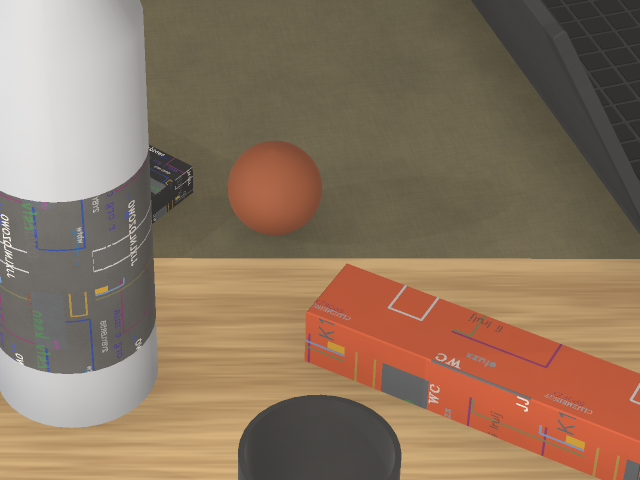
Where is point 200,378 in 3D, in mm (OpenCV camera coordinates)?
(-65, 76, 1062)

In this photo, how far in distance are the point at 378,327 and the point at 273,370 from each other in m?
0.068

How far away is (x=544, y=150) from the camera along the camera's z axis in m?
1.226

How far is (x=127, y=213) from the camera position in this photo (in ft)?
3.140

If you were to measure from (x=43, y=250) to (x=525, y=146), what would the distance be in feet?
1.280

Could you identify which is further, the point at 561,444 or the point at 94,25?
the point at 561,444

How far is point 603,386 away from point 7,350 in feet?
1.022

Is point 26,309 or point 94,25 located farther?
point 26,309

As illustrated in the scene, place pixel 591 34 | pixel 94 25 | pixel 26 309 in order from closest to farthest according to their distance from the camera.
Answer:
pixel 94 25 → pixel 26 309 → pixel 591 34

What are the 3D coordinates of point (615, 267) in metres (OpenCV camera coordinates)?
(0.174, 0.016, 1.141)

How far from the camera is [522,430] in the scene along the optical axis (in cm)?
101.9

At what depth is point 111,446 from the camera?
40.22 inches

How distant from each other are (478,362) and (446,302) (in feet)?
0.160

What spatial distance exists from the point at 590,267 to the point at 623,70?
0.187 metres

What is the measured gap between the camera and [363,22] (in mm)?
1331

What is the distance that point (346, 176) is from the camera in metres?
1.201

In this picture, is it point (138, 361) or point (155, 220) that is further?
point (155, 220)

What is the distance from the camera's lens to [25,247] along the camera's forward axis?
37.50 inches

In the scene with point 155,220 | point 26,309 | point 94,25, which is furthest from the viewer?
point 155,220

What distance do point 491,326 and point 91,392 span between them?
8.53 inches

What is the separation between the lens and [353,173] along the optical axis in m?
1.204

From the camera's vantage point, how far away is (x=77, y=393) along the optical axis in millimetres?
1015

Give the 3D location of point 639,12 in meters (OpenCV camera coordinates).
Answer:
(0.218, -0.155, 1.324)
